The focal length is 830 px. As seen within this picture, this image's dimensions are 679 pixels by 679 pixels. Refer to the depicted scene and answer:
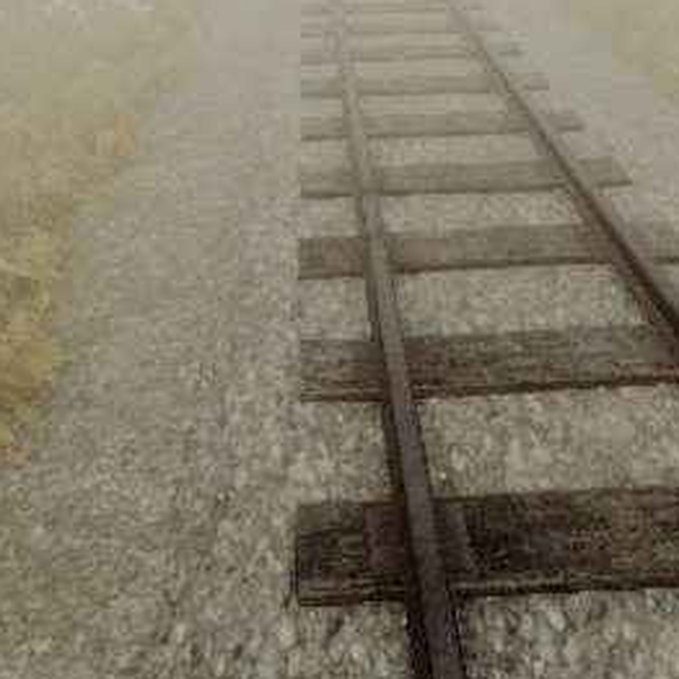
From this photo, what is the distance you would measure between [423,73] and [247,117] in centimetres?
202

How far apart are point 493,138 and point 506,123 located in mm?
274

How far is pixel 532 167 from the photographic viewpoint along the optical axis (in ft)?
21.0

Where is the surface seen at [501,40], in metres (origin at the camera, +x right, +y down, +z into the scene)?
(1.97, -3.63, 9.91)

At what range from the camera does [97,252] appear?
601cm

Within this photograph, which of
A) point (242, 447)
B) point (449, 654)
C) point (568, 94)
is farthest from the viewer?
point (568, 94)

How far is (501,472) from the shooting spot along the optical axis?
3.64m

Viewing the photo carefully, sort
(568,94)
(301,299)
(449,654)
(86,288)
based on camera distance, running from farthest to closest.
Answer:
(568,94) → (86,288) → (301,299) → (449,654)

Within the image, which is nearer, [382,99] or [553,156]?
[553,156]

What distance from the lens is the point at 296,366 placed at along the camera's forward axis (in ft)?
14.3

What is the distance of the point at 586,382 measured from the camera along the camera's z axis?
4.10 m

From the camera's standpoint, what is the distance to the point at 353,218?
5841mm

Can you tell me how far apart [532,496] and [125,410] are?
7.00ft

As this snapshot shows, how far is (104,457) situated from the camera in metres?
4.05

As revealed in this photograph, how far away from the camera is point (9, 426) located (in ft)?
14.5

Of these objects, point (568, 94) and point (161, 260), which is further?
point (568, 94)

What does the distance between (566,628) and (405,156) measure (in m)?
4.62

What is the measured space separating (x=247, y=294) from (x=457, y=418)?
1.72m

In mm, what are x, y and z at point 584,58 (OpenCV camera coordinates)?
(2921, -3351, 9704)

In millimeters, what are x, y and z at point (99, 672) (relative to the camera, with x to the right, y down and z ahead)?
(-868, 1208, 3073)

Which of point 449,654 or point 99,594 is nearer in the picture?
point 449,654

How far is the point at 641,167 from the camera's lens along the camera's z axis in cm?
652

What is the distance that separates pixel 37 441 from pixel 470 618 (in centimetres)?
238
